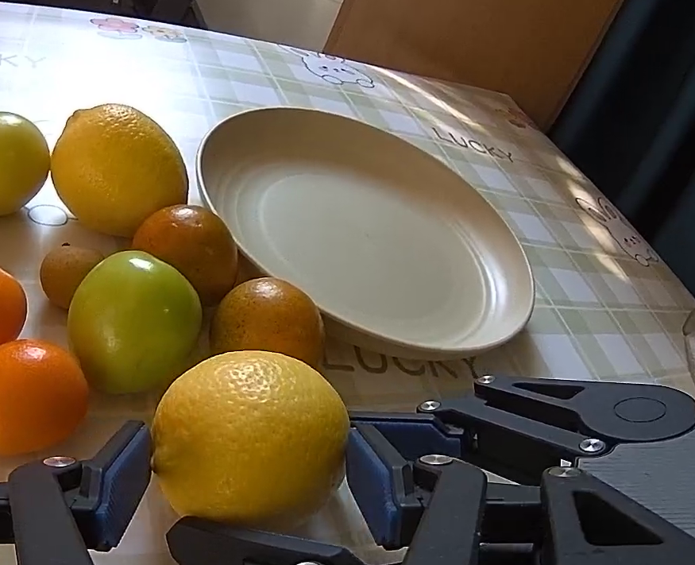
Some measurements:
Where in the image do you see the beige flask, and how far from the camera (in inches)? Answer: I don't see any beige flask in this image.
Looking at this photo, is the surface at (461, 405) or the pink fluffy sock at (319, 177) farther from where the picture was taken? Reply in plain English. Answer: I can't tell, because I don't see any pink fluffy sock.
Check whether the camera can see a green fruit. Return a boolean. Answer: true
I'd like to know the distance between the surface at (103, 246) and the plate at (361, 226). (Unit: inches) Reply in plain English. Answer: The segment joining the surface at (103, 246) and the plate at (361, 226) has a length of 5.8 inches.
